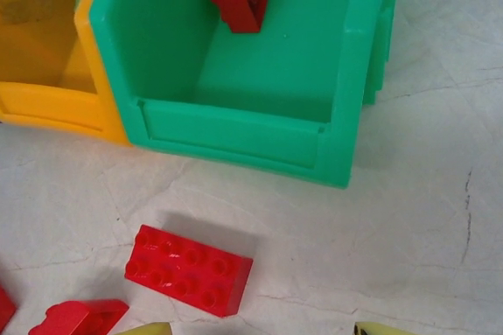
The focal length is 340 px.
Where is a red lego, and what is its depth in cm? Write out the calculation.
Location: (203, 275)
Endpoints: (131, 254), (243, 290)
Span in the image = √((243 − 131)² + (290 − 254)²) = 118 px
Real span ≈ 6.5 cm
Depth = focal length × real span / span in the image = 340 × 6.5 / 118 = 18.7 cm
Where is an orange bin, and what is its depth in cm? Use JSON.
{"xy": [44, 78], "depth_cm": 25.0}
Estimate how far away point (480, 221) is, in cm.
15.6
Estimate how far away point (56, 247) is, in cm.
23.5
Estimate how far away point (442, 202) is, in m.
0.163
